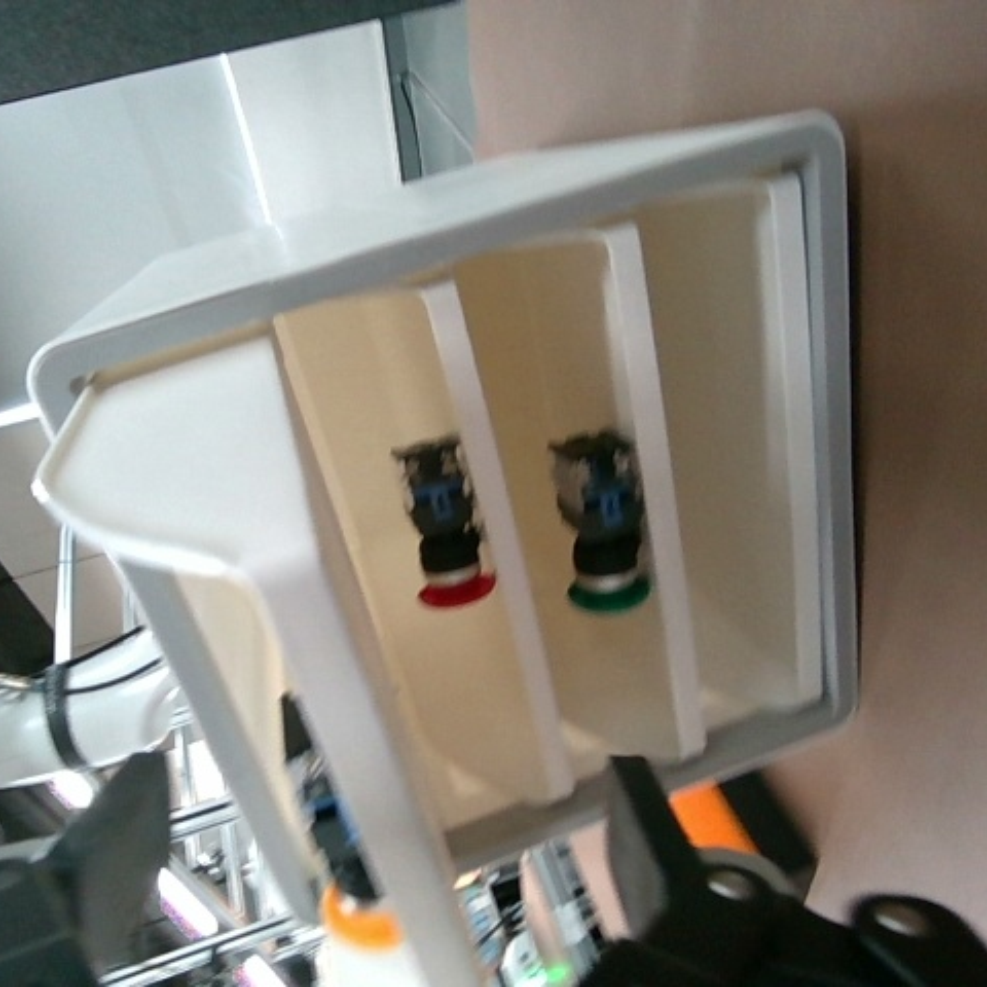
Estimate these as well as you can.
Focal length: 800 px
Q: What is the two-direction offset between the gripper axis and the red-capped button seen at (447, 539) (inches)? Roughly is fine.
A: Go 1 in right and 1 in up.
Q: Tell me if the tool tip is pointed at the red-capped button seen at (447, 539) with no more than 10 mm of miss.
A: No.
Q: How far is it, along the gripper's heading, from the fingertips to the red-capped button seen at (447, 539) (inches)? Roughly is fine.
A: That'd be 9 in.
